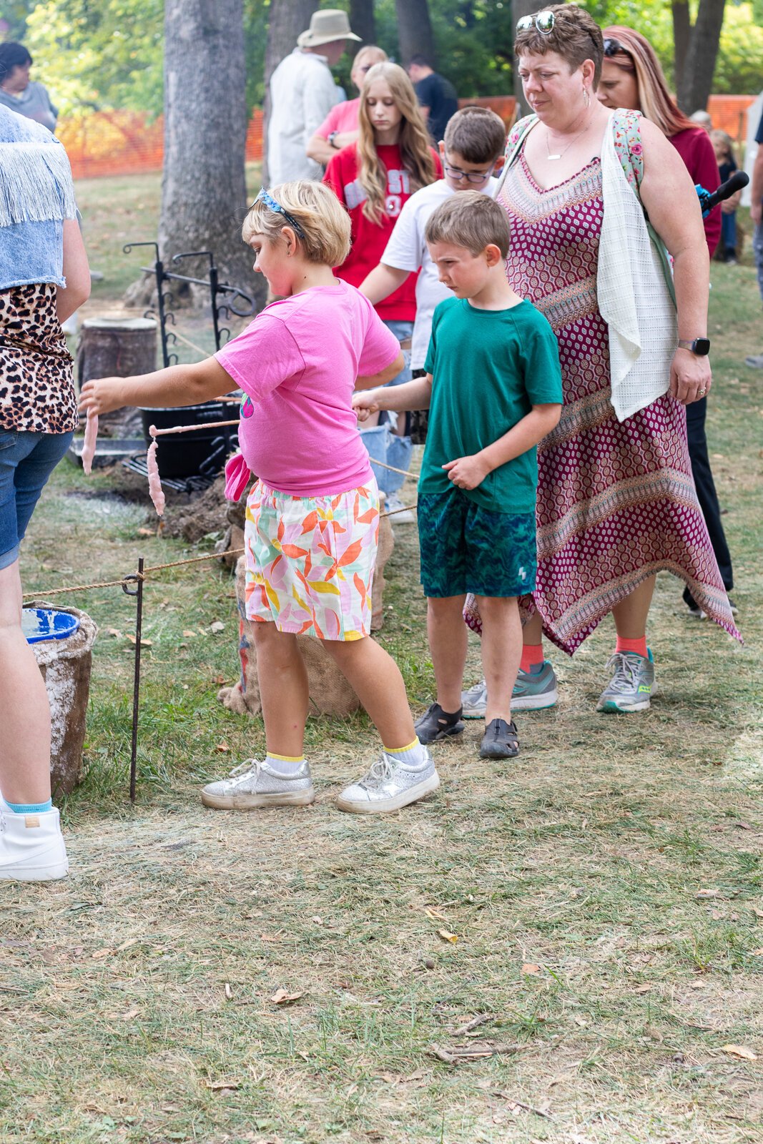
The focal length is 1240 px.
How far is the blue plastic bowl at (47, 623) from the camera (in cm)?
362.3
